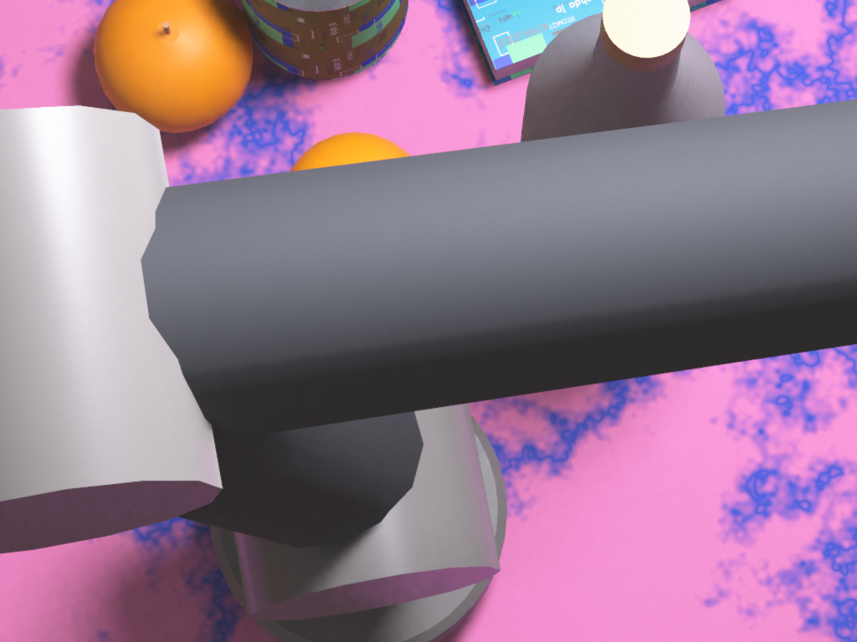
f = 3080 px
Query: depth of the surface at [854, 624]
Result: 1.31 m
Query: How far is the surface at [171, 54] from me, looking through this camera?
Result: 1.30 m
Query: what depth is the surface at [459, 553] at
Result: 1.12 m
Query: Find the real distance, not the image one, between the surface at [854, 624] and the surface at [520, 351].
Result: 0.49 m
